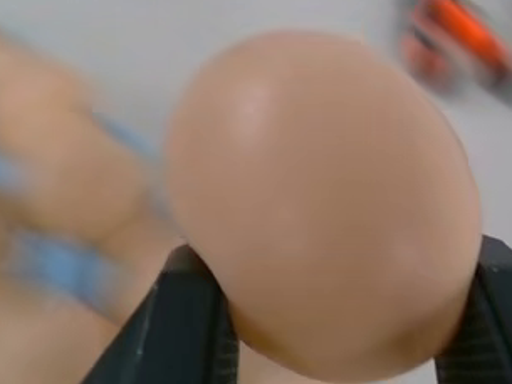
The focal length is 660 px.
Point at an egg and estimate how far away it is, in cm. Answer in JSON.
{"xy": [319, 183], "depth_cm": 7.3}
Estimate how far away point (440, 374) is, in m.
0.09
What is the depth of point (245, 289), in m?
0.07
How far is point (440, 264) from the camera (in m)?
0.07
